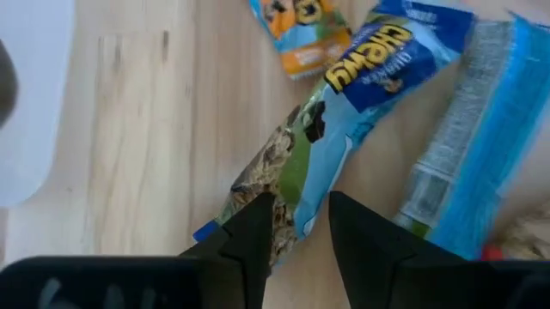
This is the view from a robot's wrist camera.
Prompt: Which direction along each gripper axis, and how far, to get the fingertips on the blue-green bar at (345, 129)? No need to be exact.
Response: 1 centimeter to the right, then 3 centimeters up, then 1 centimeter back

